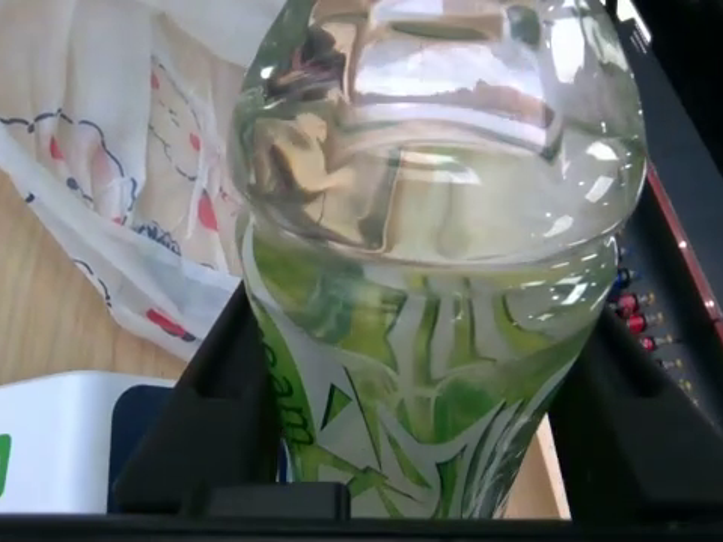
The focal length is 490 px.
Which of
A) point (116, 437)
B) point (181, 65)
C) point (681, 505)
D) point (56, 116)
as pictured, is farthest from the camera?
point (181, 65)

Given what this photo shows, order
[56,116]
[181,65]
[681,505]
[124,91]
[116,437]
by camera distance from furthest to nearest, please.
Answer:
[181,65]
[124,91]
[56,116]
[116,437]
[681,505]

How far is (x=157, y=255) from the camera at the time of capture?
0.853 ft

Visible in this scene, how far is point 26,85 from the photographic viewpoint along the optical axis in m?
0.223

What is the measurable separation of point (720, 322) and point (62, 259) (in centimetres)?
334.3

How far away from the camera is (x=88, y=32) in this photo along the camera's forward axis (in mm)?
266

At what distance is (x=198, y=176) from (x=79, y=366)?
16.4cm

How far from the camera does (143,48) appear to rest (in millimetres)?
313

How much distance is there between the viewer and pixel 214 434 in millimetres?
72

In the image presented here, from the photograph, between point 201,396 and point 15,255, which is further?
point 15,255

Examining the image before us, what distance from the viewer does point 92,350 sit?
0.717 ft

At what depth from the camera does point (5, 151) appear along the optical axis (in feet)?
0.628

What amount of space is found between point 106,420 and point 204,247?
0.181 metres

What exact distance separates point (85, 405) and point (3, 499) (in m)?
0.031

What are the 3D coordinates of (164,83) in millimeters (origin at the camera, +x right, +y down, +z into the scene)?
(-132, -126, 333)

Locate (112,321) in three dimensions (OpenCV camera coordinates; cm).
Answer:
(-11.6, 2.4, 23.3)

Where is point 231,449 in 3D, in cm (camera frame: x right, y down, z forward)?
(-1.9, 2.6, 7.1)

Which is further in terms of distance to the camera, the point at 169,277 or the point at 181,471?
the point at 169,277

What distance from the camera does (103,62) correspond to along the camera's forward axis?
0.274m

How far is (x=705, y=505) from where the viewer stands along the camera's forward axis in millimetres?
60

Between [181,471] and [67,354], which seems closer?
[181,471]

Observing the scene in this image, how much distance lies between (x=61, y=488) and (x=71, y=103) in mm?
190

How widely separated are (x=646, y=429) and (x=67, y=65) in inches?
11.36
